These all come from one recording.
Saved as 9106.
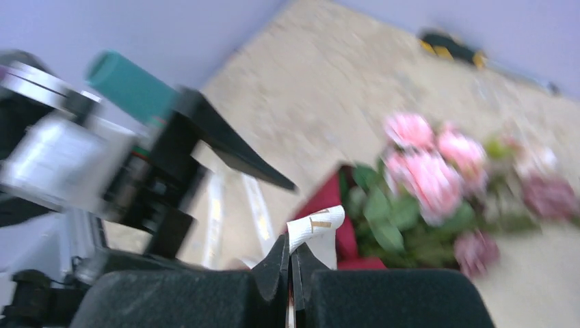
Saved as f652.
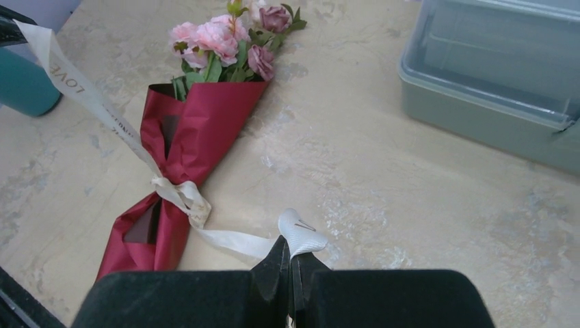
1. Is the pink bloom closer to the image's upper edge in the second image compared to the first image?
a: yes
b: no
a
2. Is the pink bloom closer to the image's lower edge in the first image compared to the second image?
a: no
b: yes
b
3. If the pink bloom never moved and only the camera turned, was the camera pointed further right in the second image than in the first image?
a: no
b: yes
b
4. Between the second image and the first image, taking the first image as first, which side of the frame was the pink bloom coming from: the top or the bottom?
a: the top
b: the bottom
b
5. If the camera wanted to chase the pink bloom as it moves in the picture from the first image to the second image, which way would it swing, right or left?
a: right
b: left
b
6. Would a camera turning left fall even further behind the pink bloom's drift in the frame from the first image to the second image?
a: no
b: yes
a
